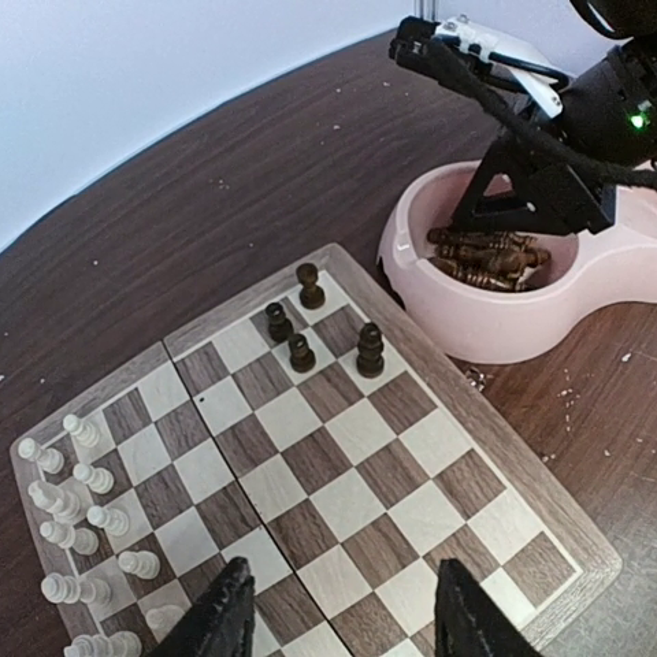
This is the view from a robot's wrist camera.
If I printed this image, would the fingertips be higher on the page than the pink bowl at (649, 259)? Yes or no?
no

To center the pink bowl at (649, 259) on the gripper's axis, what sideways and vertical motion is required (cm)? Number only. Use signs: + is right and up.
21.9, 2.7

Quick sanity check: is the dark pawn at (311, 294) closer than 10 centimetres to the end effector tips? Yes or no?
no

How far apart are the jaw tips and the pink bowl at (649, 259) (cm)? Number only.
30.9

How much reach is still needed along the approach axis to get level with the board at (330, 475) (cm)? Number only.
12.9

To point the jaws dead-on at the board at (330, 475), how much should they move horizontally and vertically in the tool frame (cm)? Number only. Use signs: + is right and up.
-0.8, -8.0

